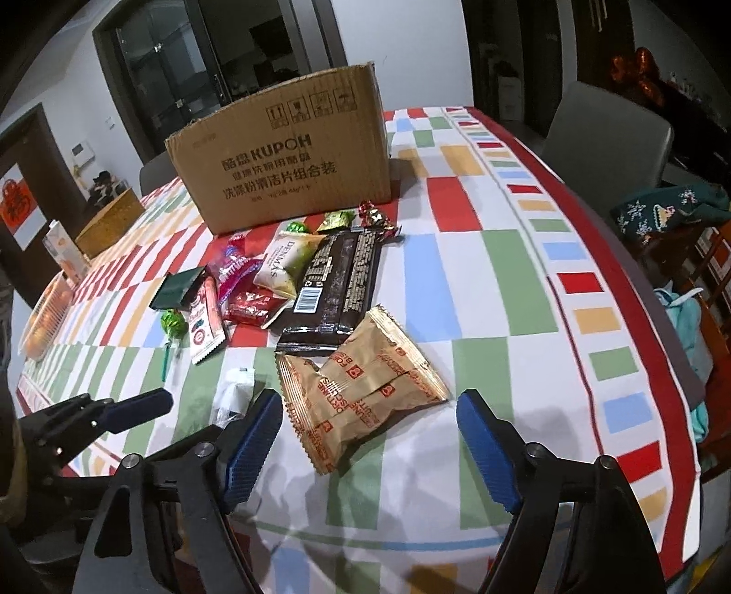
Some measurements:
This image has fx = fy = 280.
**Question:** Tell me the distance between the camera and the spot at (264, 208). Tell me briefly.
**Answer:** Depth: 11.3 in.

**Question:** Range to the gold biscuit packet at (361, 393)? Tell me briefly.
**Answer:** Around 5.0 in.

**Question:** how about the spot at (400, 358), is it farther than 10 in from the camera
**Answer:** no

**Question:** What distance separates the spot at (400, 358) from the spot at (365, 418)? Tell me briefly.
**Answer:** Roughly 1.4 in in a straight line.

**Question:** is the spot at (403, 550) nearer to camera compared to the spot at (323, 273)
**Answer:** yes

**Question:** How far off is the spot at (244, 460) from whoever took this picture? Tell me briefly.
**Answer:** Around 2.8 in.

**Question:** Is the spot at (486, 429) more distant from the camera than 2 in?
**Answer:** yes

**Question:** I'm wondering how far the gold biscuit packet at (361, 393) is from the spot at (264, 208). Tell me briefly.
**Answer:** I get 9.9 in.

